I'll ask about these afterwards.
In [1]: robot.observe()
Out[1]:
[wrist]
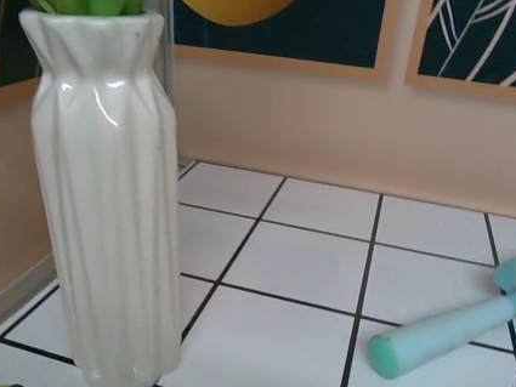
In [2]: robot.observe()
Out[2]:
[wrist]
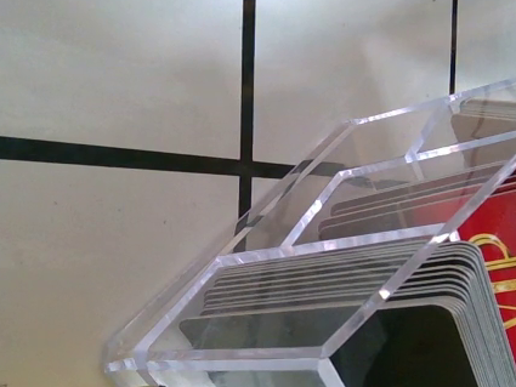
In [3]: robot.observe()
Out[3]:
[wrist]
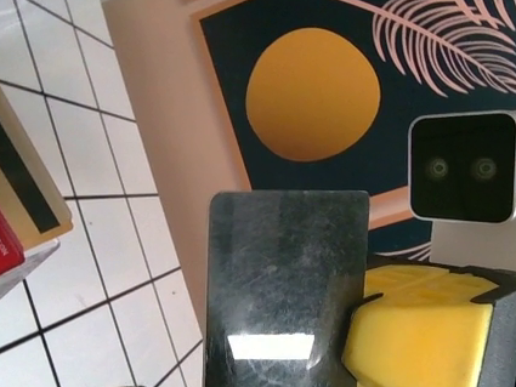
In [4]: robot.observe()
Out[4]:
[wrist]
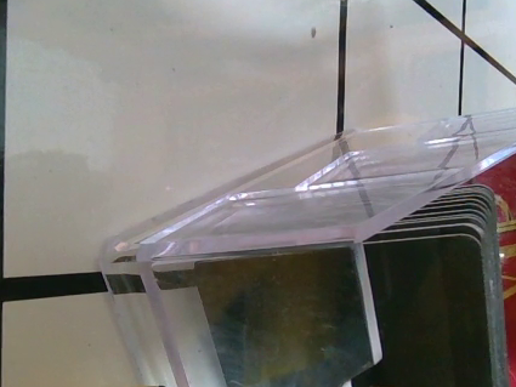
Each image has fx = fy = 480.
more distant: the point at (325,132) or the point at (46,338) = the point at (325,132)
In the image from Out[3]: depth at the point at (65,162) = 44.7 centimetres
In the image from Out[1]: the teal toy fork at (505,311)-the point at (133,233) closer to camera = the point at (133,233)
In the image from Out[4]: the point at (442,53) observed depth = 21.0 centimetres
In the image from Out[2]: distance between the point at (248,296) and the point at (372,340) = 2.5 centimetres
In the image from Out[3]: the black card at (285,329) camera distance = 11.2 centimetres
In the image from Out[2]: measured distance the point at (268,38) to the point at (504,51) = 14.0 centimetres
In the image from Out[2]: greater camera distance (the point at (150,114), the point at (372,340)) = the point at (150,114)
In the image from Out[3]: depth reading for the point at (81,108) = 51.1 centimetres
